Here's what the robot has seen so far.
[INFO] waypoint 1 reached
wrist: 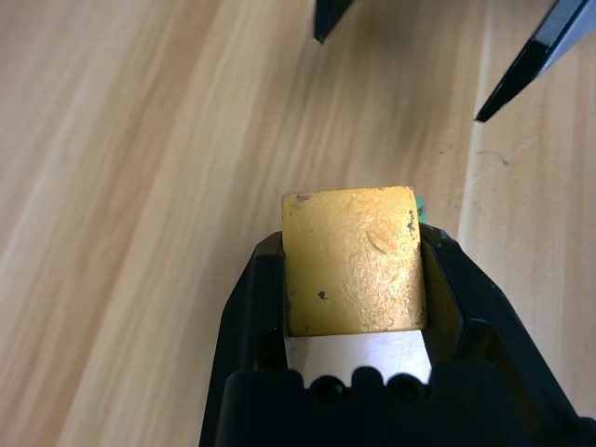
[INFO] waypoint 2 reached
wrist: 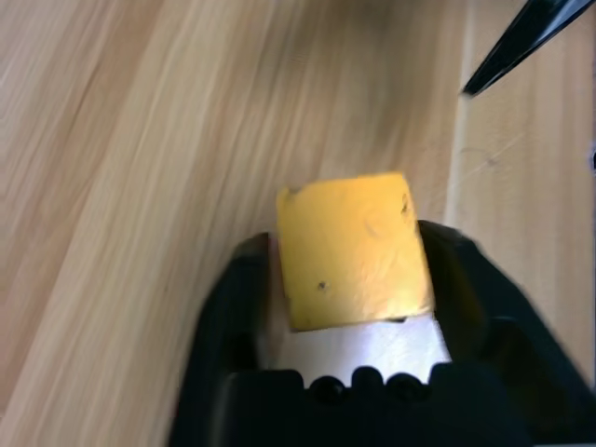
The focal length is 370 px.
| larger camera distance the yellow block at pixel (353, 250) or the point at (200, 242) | the point at (200, 242) |
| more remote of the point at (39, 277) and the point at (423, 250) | the point at (39, 277) |
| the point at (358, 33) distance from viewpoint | 260 mm |
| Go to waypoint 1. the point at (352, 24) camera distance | 295 mm |
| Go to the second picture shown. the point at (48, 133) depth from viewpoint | 241 mm |
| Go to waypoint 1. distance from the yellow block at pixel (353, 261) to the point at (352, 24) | 259 mm |
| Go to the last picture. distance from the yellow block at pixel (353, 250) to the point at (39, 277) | 208 mm |
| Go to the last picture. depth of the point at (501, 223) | 227 mm |
